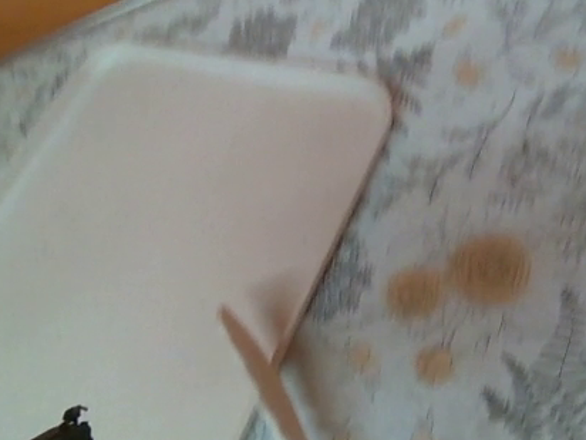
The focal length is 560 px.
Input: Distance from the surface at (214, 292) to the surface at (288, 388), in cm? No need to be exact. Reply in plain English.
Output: Somewhere around 8 cm.
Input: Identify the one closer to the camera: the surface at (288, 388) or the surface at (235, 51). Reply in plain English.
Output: It's the surface at (288, 388).
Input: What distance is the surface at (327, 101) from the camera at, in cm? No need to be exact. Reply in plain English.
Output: I'd estimate 37 cm.
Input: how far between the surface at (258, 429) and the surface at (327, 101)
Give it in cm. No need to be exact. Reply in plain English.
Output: 21 cm or so.
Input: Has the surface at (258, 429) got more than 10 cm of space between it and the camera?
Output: yes
